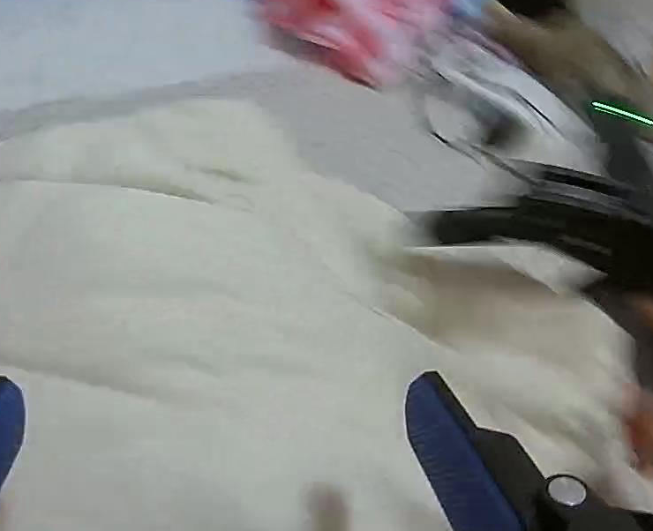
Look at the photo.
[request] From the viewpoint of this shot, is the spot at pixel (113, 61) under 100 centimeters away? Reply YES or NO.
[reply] YES.
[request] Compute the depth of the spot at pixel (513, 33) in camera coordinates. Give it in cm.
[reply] 94.4 centimeters, roughly.
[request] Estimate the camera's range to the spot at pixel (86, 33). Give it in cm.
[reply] Close to 65.1 centimeters.
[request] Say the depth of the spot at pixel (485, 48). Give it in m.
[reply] 0.932 meters from the camera.
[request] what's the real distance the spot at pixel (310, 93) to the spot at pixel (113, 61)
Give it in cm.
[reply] Straight line: 27.0 centimeters.
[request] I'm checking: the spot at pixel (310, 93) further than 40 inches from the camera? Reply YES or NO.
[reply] NO.
